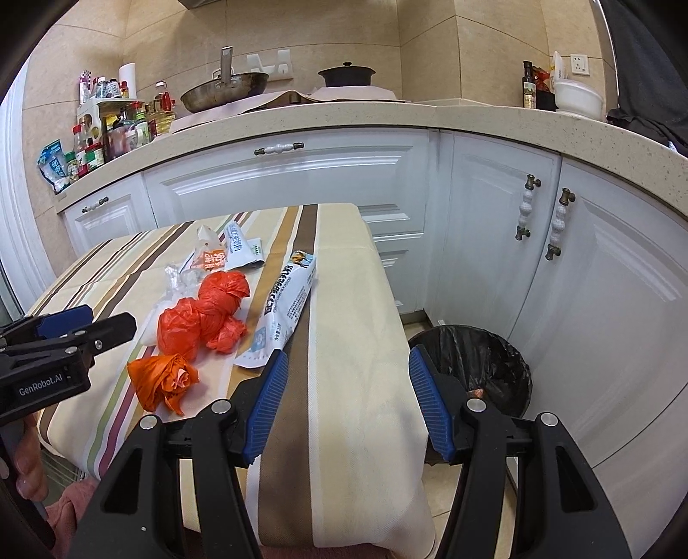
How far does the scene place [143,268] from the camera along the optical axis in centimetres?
34.8

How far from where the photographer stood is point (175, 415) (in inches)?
5.87

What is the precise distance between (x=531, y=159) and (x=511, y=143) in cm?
6.0

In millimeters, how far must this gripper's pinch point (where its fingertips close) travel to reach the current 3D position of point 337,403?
53

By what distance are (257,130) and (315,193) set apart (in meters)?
0.221

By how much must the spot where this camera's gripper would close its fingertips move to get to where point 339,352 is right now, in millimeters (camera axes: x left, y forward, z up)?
(7, 72, -13)

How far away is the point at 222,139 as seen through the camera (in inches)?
19.67

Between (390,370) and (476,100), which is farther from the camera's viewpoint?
(476,100)

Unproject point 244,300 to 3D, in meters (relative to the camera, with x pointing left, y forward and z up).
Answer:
(0.107, 0.263, -0.012)

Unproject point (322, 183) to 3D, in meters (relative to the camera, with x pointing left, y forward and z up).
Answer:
(0.062, 0.631, 0.266)

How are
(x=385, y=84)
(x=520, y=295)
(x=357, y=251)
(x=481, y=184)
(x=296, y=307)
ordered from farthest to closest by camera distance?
(x=385, y=84) > (x=481, y=184) > (x=520, y=295) > (x=357, y=251) > (x=296, y=307)

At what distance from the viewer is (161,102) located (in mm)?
602

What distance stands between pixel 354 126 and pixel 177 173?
464 millimetres

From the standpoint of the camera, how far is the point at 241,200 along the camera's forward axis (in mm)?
613

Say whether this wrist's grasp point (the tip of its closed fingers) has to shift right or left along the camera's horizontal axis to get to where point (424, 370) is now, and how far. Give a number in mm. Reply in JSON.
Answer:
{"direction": "right", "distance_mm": 30}

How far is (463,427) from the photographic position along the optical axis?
6.9 centimetres

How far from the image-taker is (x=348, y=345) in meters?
0.207

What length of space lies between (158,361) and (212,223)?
411 mm

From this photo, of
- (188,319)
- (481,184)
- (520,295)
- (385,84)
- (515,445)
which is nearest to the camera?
(515,445)

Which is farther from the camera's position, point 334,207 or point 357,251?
point 334,207

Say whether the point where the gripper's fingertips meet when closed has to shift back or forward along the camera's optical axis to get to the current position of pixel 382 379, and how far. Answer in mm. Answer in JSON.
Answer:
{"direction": "forward", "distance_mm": 49}

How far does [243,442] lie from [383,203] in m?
0.703

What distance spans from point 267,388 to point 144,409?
13.4 cm

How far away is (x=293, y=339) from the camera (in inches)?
8.46

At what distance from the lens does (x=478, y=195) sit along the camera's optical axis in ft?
1.682

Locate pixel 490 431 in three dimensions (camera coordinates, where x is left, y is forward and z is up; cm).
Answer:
(-4.2, 6.1, -4.2)

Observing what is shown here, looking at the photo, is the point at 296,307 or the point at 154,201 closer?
the point at 296,307
